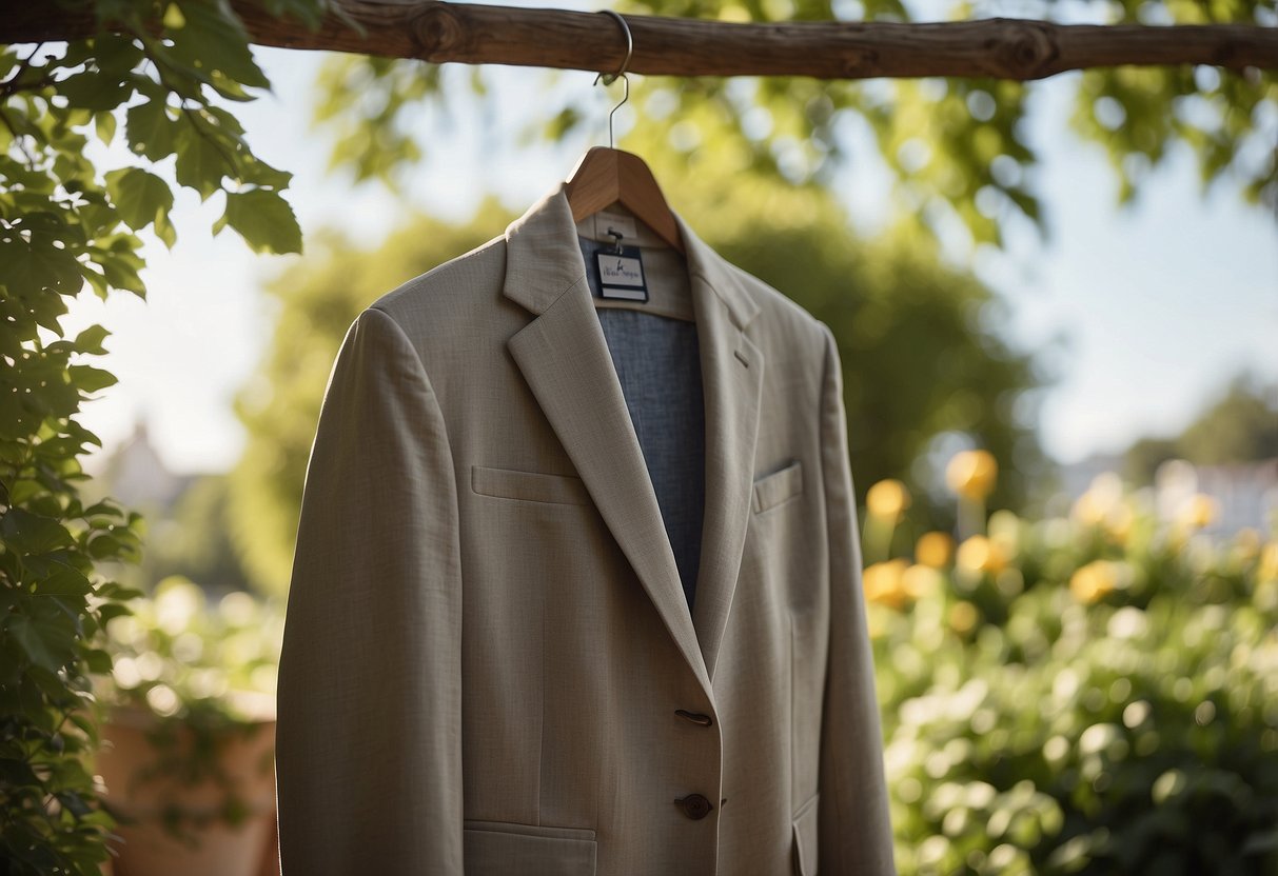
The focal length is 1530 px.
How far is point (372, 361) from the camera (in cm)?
106.5
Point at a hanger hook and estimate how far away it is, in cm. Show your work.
Location: (618, 73)
Opposite edges: (611, 148), (622, 17)
Span in the image = sqrt((622 - 611)^2 + (148 - 17)^2) = 131 px
Real span: about 10.8 cm
Distance = focal length * real span / span in the image = 1530 * 10.8 / 131 = 126.1 cm
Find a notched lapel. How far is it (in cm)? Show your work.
Location: (592, 405)
Opposite edges: (523, 217), (707, 692)
Span in the image = sqrt((707 - 523)^2 + (692 - 217)^2) = 509 px
Real span: about 37.2 cm
Distance = focal length * real span / span in the image = 1530 * 37.2 / 509 = 111.8 cm
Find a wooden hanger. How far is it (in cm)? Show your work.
Location: (622, 173)
Opposite edges: (601, 12), (675, 250)
Span in the image = sqrt((675 - 601)^2 + (250 - 12)^2) = 249 px
Real span: about 19.9 cm
Distance = focal length * real span / span in the image = 1530 * 19.9 / 249 = 122.3 cm
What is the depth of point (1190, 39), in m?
1.459
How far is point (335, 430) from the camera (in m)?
1.082
